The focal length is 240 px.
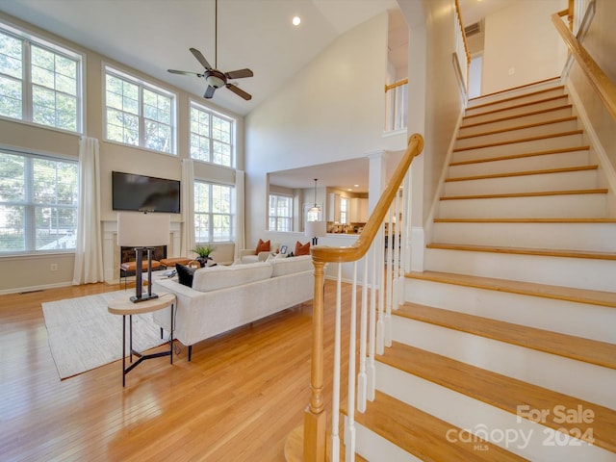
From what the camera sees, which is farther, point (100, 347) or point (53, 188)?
point (53, 188)

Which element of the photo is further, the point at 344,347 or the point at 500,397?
the point at 344,347

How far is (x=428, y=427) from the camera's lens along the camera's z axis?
1.04 m

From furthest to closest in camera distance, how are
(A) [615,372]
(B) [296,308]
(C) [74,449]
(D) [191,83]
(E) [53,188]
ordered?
(D) [191,83], (E) [53,188], (B) [296,308], (C) [74,449], (A) [615,372]

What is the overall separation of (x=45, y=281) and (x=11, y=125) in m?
2.73

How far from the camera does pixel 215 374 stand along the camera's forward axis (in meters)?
2.04

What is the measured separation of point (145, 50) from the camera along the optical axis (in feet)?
16.5

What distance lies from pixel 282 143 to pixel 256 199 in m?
1.82

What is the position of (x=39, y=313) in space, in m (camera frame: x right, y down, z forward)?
(-3.59, 1.10, 3.28)

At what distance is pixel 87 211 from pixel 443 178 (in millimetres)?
6091

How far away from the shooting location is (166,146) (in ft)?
20.1

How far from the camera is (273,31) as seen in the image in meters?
5.07

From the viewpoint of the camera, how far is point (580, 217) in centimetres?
165

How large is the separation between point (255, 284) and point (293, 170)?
171 inches

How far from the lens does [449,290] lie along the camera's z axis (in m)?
1.47

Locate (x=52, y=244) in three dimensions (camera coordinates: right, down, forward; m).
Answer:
(-4.82, 0.26, 4.62)

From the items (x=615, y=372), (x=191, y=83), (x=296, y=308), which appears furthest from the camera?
(x=191, y=83)

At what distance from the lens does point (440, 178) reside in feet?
7.00

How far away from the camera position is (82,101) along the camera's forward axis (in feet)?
15.8

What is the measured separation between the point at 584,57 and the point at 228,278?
3026mm

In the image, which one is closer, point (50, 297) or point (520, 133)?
point (520, 133)

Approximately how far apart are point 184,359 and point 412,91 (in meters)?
2.95

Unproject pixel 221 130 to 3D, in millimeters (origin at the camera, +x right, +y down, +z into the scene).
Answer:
(-2575, -3007, 7320)
